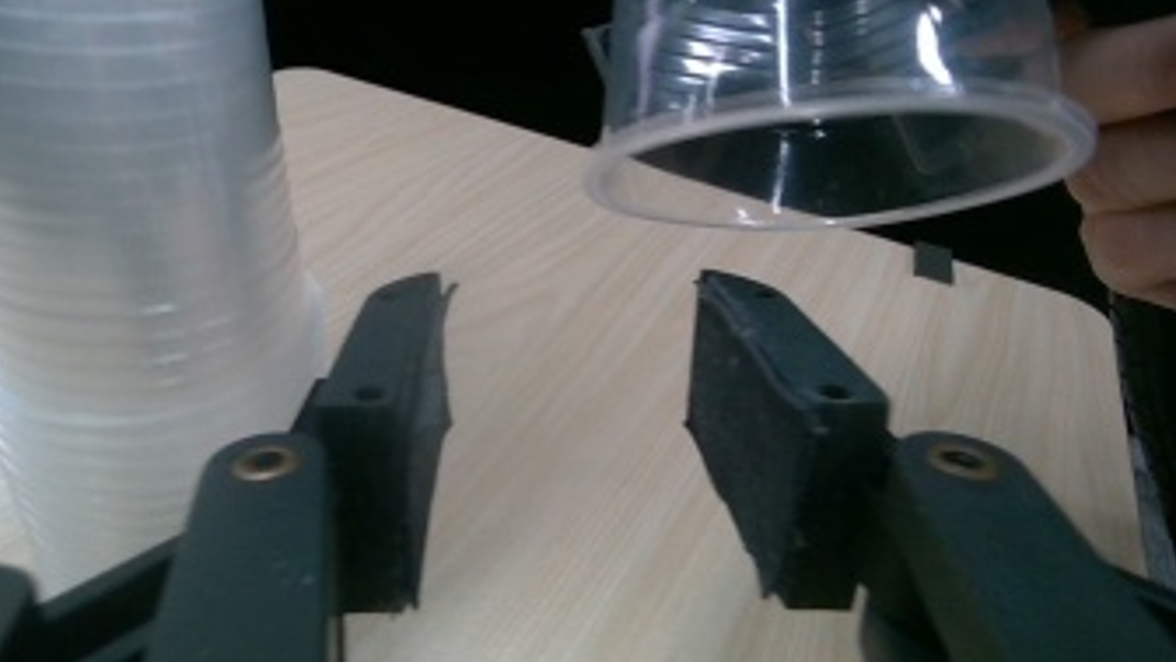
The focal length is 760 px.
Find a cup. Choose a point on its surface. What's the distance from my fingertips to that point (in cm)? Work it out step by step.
Where the fingertips would meet: at (562, 338), depth ≈ 11.4 cm
Cup: at (827, 103), depth ≈ 9.5 cm
Forward = object depth - fingertip depth = 9.5 - 11.4 = -1.9 cm
Right of the fingertips ≈ 3.2 cm
Down from the fingertips ≈ -3.1 cm
Total distance = √(forward² + right² + down²) = √((-1.9)² + 3.2² + (-3.1)²) = 4.8 cm
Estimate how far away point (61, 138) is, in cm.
11.8
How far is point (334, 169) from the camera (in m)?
0.470
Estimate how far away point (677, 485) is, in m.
0.263
